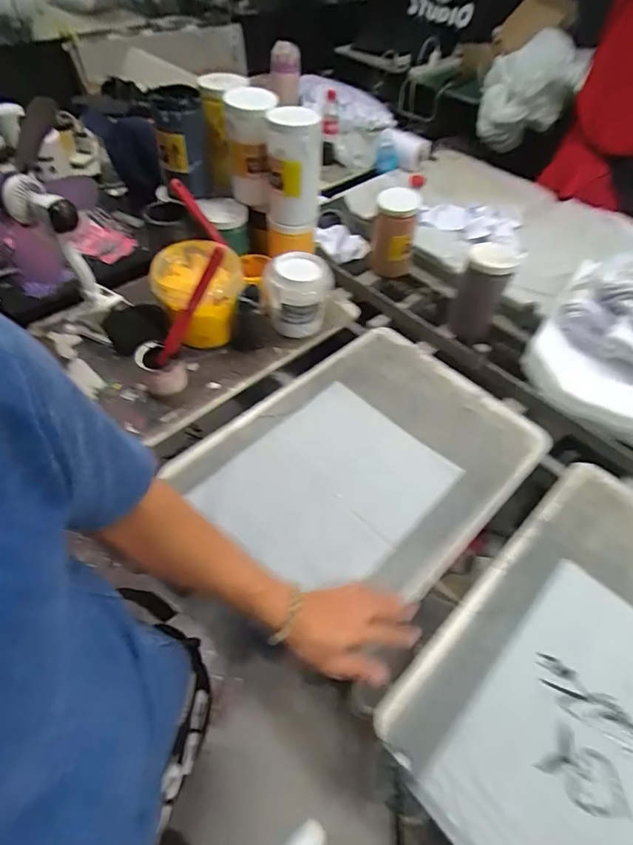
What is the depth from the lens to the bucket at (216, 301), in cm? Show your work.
Opposite edges: (197, 239), (197, 349)
Real size across the line of sight ≈ 21.2 cm
Apparent size = 349 − 239 = 110 px
Focal length ≈ 460 px
Depth = focal length × real size ÷ apparent size = 460 × 21.2 ÷ 110 = 88.7 cm
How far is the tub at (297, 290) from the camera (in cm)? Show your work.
Opposite edges: (297, 252), (297, 339)
Real size across the line of sight ≈ 17.4 cm
Apparent size = 339 − 252 = 87 px
Depth = focal length × real size ÷ apparent size = 460 × 17.4 ÷ 87 = 92.0 cm
